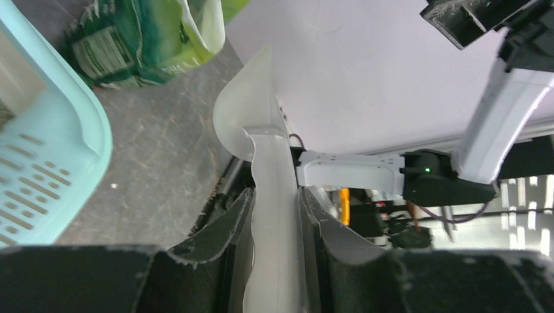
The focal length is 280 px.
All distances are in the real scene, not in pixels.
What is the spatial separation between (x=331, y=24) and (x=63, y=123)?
0.599 m

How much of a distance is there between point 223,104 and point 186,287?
13.5 cm

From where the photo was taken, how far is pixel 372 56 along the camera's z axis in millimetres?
699

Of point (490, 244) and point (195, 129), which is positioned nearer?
point (195, 129)

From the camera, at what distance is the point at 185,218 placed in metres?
0.489

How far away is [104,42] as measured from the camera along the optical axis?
1.098 feet

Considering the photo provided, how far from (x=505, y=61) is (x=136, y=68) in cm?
47.2

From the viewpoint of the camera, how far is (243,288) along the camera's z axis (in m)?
0.092

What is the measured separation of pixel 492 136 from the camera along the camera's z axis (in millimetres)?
403

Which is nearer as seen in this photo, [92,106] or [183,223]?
[92,106]

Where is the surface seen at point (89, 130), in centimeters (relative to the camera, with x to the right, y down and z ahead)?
(-18.1, -2.5, 26.3)

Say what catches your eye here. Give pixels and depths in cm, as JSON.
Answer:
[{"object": "scoop", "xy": [263, 156], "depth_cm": 15.0}]

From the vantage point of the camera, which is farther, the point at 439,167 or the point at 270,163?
the point at 439,167

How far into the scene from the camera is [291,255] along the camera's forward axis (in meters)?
0.117

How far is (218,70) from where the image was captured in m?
0.642

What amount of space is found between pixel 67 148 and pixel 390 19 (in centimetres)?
65.7

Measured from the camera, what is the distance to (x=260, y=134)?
0.159 meters

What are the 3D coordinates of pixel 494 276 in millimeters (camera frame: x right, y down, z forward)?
(24, 13, 31)
